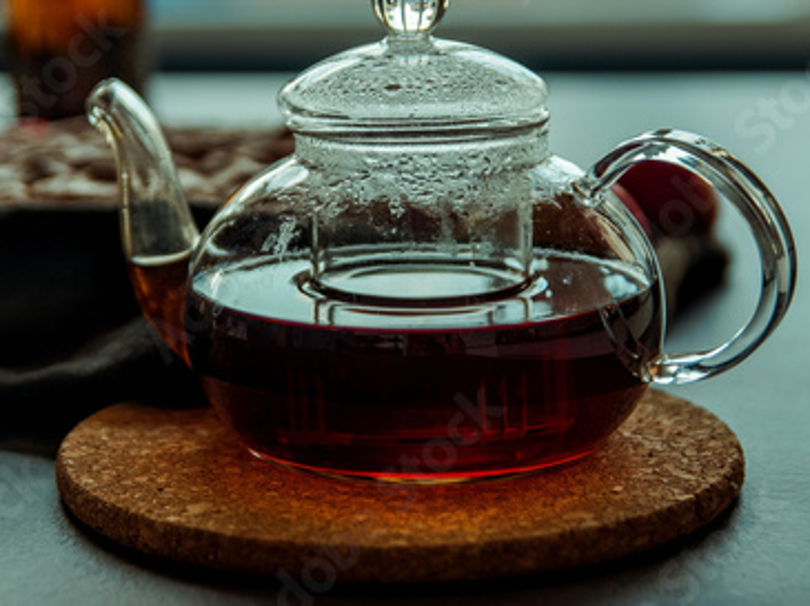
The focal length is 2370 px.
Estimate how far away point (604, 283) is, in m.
0.703
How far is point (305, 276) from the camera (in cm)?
71.7
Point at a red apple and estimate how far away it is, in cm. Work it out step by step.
Pixel: (671, 198)
Endpoints: (626, 172), (713, 223)
Size in the image = √((713 - 626)² + (223 - 172)²) = 101 px
Real size ≈ 4.0 cm
Depth = focal length × real size / size in the image = 2370 × 4.0 / 101 = 93.9 cm
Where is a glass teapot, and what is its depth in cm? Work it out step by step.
Pixel: (420, 265)
Endpoints: (127, 231), (786, 305)
Size in the image = √((786 - 127)² + (305 - 231)²) = 663 px
Real size ≈ 19.5 cm
Depth = focal length × real size / size in the image = 2370 × 19.5 / 663 = 69.7 cm
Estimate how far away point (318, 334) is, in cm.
67.3
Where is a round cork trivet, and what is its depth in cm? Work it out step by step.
Pixel: (389, 524)
Endpoints: (63, 498), (729, 498)
Size in the image = 729 - 63 = 666 px
Real size ≈ 18.6 cm
Depth = focal length × real size / size in the image = 2370 × 18.6 / 666 = 66.2 cm
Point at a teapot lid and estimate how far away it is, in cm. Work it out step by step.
Pixel: (413, 72)
Endpoints: (280, 92), (538, 76)
Size in the image = √((538 - 280)² + (92 - 76)²) = 258 px
Real size ≈ 7.6 cm
Depth = focal length × real size / size in the image = 2370 × 7.6 / 258 = 69.8 cm
